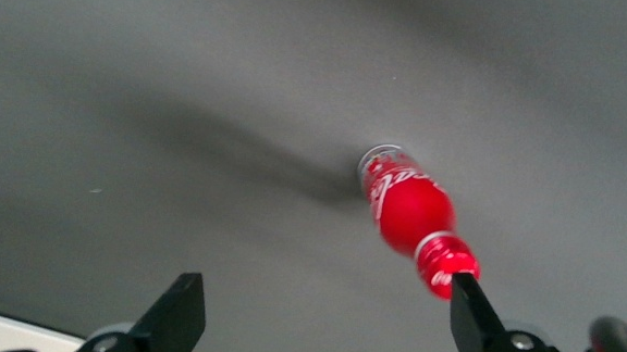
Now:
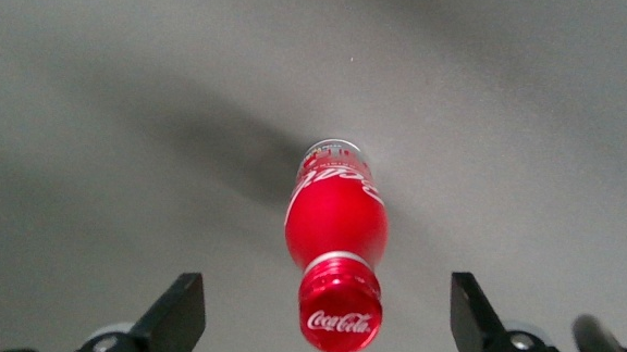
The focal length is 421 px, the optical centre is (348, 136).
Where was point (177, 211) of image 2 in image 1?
[260, 217]
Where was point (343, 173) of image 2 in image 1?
[415, 174]
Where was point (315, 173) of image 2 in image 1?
[391, 176]
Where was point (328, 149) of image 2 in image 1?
[386, 154]
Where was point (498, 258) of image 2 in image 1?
[524, 228]
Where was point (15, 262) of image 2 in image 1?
[129, 272]
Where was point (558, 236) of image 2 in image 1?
[572, 205]
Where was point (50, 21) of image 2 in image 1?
[143, 71]
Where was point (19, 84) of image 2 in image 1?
[121, 125]
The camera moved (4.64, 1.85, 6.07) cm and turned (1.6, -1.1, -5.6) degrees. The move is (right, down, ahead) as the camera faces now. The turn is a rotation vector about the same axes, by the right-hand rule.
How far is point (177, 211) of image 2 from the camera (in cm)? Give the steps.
In image 1: (260, 217)
Lens distortion: small
Corrected for the turn = (260, 217) rotated by (-1.6, 1.1, 5.6) degrees = (260, 220)
Disparity in x = 260 - 177 = 83 px
Pixels from centre = 260 - 348 = -88 px
Depth = (focal length * move right - pixels from centre * move ahead) / disparity = (421 * 4.64 - (-88) * 6.07) / 83 = (1953.44 - (-534.16)) / 83 = 2487.6 / 83 = 30.0 cm
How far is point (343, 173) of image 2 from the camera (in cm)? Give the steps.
In image 1: (415, 174)
Lens distortion: small
Corrected for the turn = (415, 174) rotated by (-1.6, 1.1, 5.6) degrees = (419, 193)
Disparity in x = 419 - 343 = 76 px
Pixels from centre = 419 - 348 = 71 px
Depth = (focal length * move right - pixels from centre * move ahead) / disparity = (421 * 4.64 - 71 * 6.07) / 76 = (1953.44 - 430.97) / 76 = 1522.47 / 76 = 20.0 cm
